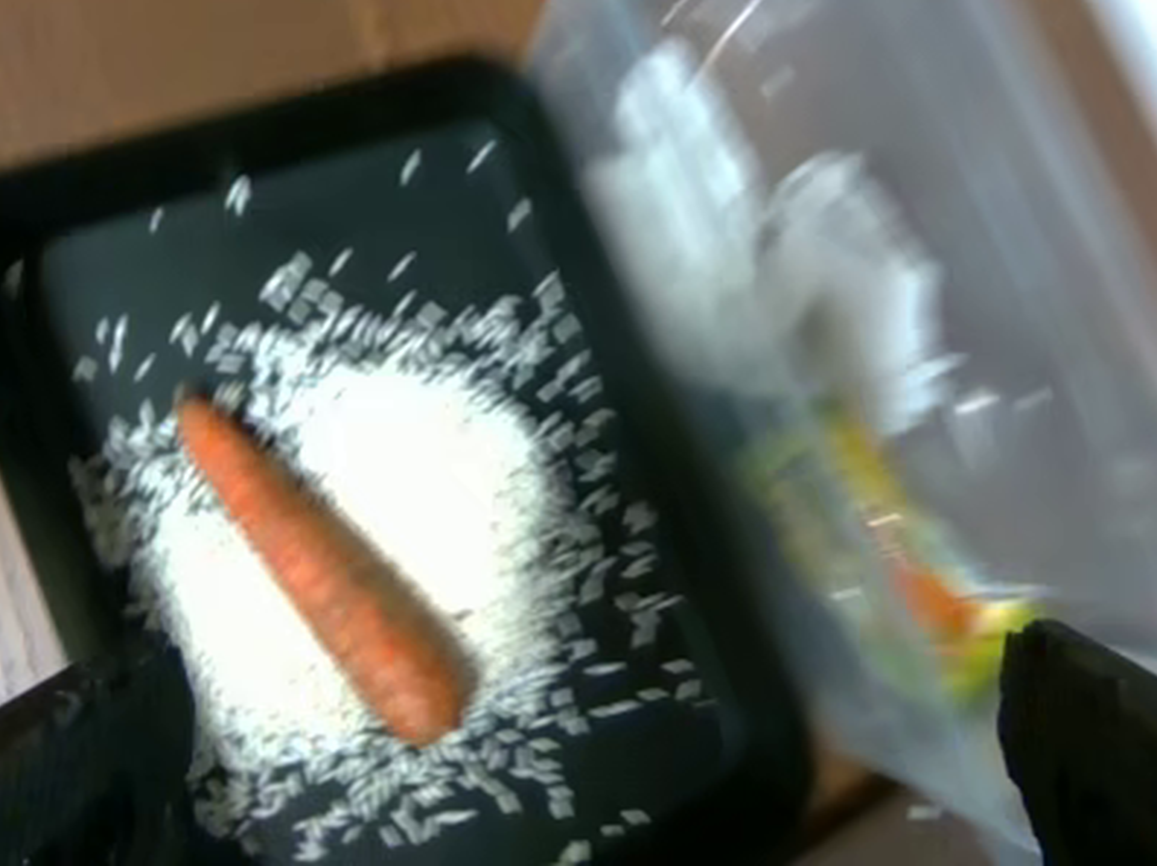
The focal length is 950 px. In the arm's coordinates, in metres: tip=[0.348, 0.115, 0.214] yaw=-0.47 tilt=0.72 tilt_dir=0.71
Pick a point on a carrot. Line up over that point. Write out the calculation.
Carrot: pixel (377, 628)
Going straight down, the gripper lands at: (363, 581)
Offset right in the picture: about 0.004 m
Offset up in the picture: about -0.012 m
Picture right, in the arm's axes = (cos(yaw), sin(yaw)) = (cos(-0.47), sin(-0.47)) = (0.892, -0.453)
Picture up, in the arm's axes = (-sin(yaw), cos(yaw)) = (0.453, 0.892)
Move = offset right * picture right + offset up * picture up = 0.004 * (0.892, -0.453) + (-0.012) * (0.453, 0.892) = (-0.002, -0.013) m
Target = tip + move = (0.348, 0.115) + (-0.002, -0.013) = (0.346, 0.102) m
Distance to move = sqrt((-0.002)^2 + (-0.013)^2) = 0.013 m
Lined up before moving (within 0.02 m)? 0.013 < 0.02, so yes
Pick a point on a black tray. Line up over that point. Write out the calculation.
Black tray: pixel (59, 252)
Going straight down, the gripper lands at: (363, 581)
Offset right in the picture: about -0.098 m
Offset up in the picture: about 0.100 m
Picture right, in the arm's axes = (cos(yaw), sin(yaw)) = (cos(-0.47), sin(-0.47)) = (0.892, -0.453)
Picture up, in the arm's axes = (-sin(yaw), cos(yaw)) = (0.453, 0.892)
Move = offset right * picture right + offset up * picture up = -0.098 * (0.892, -0.453) + 0.100 * (0.453, 0.892) = (-0.042, 0.134) m
Target = tip + move = (0.348, 0.115) + (-0.042, 0.134) = (0.306, 0.249) m
Distance to move = sqrt((-0.042)^2 + 0.134^2) = 0.140 m
Lined up before moving (within 0.02 m)? 0.140 >= 0.02, so no
